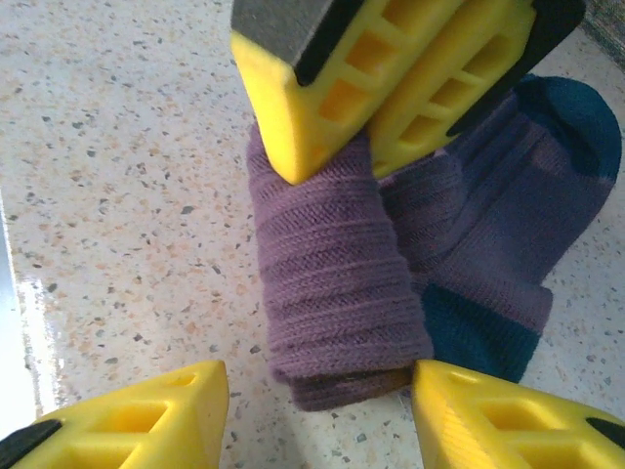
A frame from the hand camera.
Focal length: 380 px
[INFO] viewer distance to the point at 67,141: 158mm
[INFO] viewer distance to the point at 356,214: 93mm
[INFO] viewer distance to the point at 553,254: 173mm
[INFO] viewer distance to the point at 209,329: 135mm
[INFO] viewer distance to the point at 531,128: 200mm
[INFO] viewer distance to the point at 38,258: 135mm
